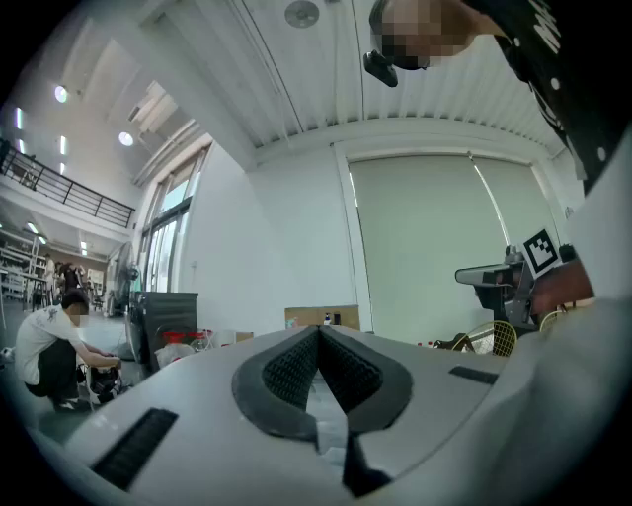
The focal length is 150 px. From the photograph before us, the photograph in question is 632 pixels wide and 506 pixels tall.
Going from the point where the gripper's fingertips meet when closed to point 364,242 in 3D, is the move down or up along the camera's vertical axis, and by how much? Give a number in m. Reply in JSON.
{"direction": "up", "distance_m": 0.138}

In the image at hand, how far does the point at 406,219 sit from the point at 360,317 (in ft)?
3.281

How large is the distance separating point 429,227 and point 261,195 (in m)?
1.790

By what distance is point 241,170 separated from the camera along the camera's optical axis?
1.780 meters

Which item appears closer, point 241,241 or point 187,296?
point 187,296

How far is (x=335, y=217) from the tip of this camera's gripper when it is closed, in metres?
1.258

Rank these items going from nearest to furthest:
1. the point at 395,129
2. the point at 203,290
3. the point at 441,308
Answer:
1. the point at 441,308
2. the point at 395,129
3. the point at 203,290

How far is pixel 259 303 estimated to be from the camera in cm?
130.0

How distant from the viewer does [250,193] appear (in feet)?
5.331

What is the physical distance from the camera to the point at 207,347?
952mm

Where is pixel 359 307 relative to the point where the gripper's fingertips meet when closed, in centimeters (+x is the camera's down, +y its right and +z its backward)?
(37.2, 31.5, -95.6)

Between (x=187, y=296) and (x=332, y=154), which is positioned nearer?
(x=187, y=296)

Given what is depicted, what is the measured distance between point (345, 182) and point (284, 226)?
2.361 ft

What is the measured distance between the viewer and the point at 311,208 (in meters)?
1.384

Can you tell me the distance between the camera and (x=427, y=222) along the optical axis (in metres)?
1.247

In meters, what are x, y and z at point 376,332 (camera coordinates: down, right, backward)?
(0.706, 0.518, -1.159)

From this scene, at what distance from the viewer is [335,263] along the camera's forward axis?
1.220 m

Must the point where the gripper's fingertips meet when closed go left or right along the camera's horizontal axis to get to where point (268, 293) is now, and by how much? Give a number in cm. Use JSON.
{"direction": "left", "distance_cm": 45.6}

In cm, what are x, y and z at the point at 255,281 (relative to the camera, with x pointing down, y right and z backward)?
(28.4, -59.4, -135.9)

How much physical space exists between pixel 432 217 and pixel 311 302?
140.0 centimetres

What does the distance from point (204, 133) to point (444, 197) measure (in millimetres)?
4965

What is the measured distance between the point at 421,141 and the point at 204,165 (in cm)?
339.0

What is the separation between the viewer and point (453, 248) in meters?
1.133

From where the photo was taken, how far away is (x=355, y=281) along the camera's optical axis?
1127 millimetres

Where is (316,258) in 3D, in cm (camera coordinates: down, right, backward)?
(5.8, -0.6, -126.6)

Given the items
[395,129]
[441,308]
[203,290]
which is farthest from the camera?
[203,290]

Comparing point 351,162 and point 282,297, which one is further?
point 351,162
